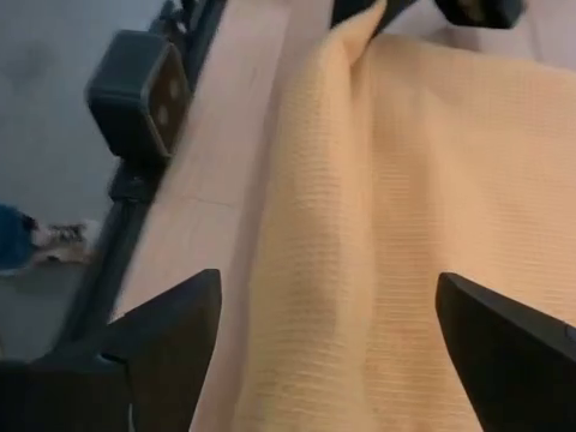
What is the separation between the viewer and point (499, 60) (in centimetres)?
28.0

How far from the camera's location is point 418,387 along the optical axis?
171mm

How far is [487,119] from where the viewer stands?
0.251 metres

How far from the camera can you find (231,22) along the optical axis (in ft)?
0.879

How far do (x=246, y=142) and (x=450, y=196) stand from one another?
0.396 ft

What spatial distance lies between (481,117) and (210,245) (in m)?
0.193

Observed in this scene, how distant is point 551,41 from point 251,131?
25.5 centimetres

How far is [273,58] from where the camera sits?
256 millimetres

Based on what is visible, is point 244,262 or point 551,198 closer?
point 244,262

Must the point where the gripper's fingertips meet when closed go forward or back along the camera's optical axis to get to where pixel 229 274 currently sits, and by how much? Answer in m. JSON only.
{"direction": "forward", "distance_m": 0.078}

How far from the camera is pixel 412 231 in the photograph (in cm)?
20.7

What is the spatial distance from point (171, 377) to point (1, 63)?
1.561 metres

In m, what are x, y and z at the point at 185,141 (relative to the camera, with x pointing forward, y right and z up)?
(0.219, -0.057, 0.042)

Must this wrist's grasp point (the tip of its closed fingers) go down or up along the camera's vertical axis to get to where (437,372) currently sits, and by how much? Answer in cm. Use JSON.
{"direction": "down", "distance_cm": 5.2}

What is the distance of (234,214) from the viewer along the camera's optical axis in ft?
0.660

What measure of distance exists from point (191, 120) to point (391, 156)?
11.9 centimetres

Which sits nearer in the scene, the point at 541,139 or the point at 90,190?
the point at 541,139

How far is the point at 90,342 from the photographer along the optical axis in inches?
2.53

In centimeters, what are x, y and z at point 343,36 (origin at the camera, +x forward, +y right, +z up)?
(19.8, 2.9, 9.2)

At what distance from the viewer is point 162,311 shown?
3.00 inches

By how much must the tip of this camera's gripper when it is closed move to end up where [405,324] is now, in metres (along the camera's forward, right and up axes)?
(0.074, 0.043, -0.033)

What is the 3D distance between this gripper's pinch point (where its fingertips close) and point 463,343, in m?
0.036

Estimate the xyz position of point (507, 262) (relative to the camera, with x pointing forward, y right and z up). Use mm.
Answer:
(204, 117, -25)

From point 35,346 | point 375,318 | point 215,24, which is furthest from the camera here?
point 35,346

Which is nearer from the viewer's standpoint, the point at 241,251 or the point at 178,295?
the point at 178,295

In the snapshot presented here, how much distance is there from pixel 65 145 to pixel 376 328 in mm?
1191

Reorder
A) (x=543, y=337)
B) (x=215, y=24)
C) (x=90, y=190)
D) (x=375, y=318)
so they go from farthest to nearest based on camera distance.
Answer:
(x=90, y=190) > (x=215, y=24) > (x=375, y=318) > (x=543, y=337)
